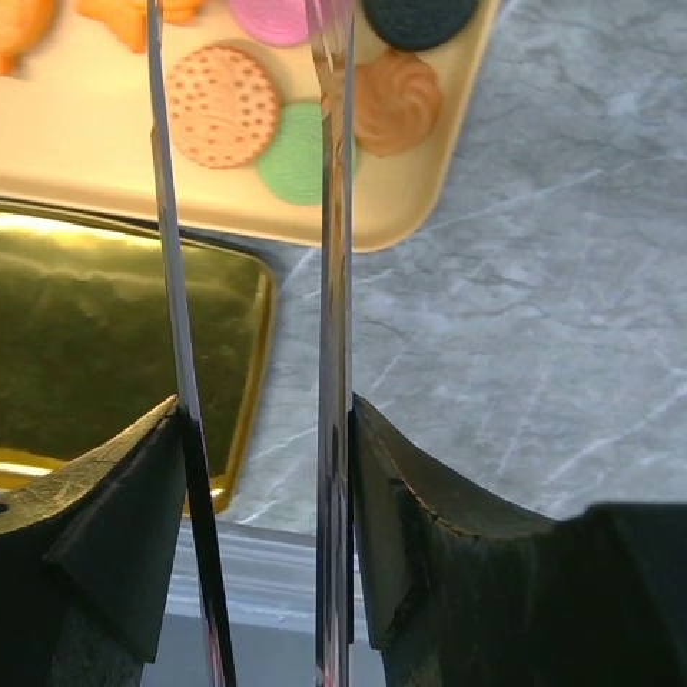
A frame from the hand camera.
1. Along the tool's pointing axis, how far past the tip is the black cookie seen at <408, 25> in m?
0.151 m
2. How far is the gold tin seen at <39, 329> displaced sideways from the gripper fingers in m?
0.125 m to the left
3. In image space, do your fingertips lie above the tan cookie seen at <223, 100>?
No
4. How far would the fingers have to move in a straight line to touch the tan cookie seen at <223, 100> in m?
0.140 m
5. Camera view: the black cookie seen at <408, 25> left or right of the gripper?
Right
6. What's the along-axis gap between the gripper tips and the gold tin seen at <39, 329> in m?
0.109 m
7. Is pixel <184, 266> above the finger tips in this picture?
Yes
